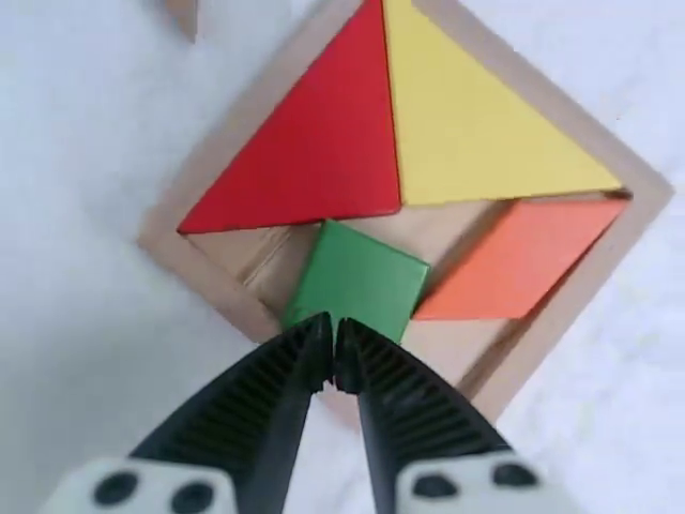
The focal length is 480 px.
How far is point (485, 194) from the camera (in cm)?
14.9
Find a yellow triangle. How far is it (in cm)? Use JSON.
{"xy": [471, 119], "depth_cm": 14.9}
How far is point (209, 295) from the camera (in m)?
0.15
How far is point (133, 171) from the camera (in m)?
0.16
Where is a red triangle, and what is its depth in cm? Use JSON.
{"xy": [322, 150], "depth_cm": 14.9}
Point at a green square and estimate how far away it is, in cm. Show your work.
Location: (359, 281)
Edge pixels: (304, 270), (410, 316)
Size in pixels = sqrt((410 - 304)^2 + (316 - 270)^2) = 116 px
True size: about 3.6 cm
Depth = focal length * true size / size in pixels = 480 * 3.6 / 116 = 14.9 cm
